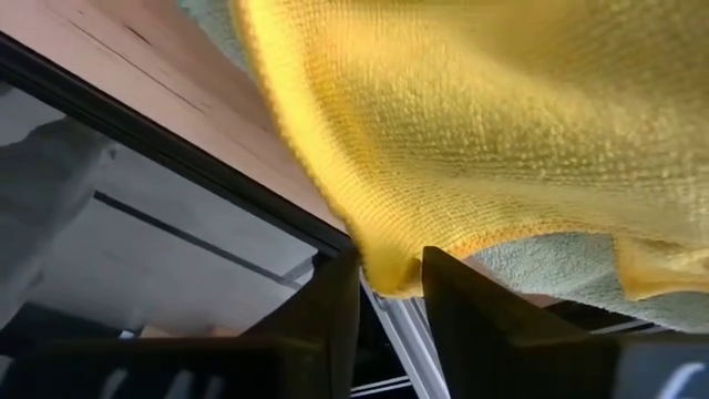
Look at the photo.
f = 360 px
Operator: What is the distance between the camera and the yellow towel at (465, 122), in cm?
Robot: 8.3cm.
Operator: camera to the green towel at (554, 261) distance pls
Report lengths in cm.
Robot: 13.5cm.
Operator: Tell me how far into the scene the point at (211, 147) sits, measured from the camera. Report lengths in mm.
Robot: 141mm.
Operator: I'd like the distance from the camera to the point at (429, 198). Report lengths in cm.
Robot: 10.2cm.
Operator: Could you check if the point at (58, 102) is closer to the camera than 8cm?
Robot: No.
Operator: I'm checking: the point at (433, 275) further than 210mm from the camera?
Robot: No.
